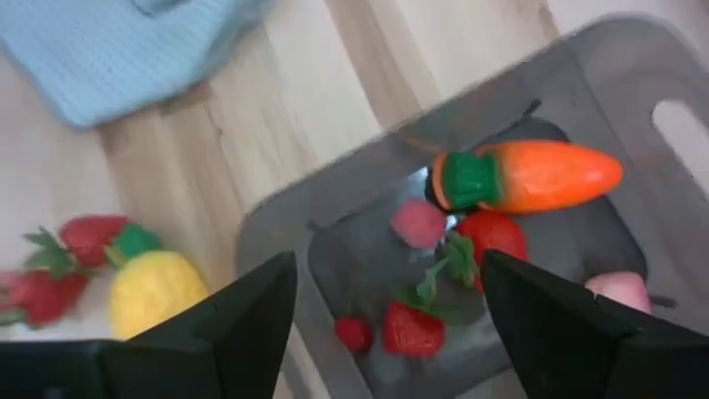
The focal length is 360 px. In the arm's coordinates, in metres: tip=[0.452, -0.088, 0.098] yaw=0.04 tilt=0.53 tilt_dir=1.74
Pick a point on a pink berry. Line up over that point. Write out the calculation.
Pink berry: at (419, 222)
Going straight down, the gripper lands at: (387, 263)
Gap right in the image ≈ 0.017 m
Gap up in the image ≈ 0.021 m
Image right, in the arm's axes = (cos(yaw), sin(yaw)) = (cos(0.04), sin(0.04)) = (0.999, 0.040)
Image up, in the arm's axes = (-sin(yaw), cos(yaw)) = (-0.040, 0.999)
Move = gap right × image right + gap up × image up = 0.017 × (0.999, 0.040) + 0.021 × (-0.040, 0.999) = (0.016, 0.022) m
Goal = tip + move = (0.452, -0.088) + (0.016, 0.022) = (0.468, -0.066) m
Distance to move = √(0.016² + 0.022²) = 0.027 m
Lined up already (within 0.02 m)? 0.027 ≥ 0.02, so no
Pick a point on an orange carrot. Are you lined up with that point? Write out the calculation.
Orange carrot: at (521, 177)
Going straight down, the gripper lands at: (387, 263)
Gap right in the image ≈ 0.067 m
Gap up in the image ≈ 0.041 m
Image right, in the arm's axes = (cos(yaw), sin(yaw)) = (cos(0.04), sin(0.04)) = (0.999, 0.040)
Image up, in the arm's axes = (-sin(yaw), cos(yaw)) = (-0.040, 0.999)
Move = gap right × image right + gap up × image up = 0.067 × (0.999, 0.040) + 0.041 × (-0.040, 0.999) = (0.065, 0.044) m
Goal = tip + move = (0.452, -0.088) + (0.065, 0.044) = (0.517, -0.044) m
Distance to move = √(0.065² + 0.044²) = 0.078 m
Lined up (within 0.02 m)? 0.078 ≥ 0.02, so no
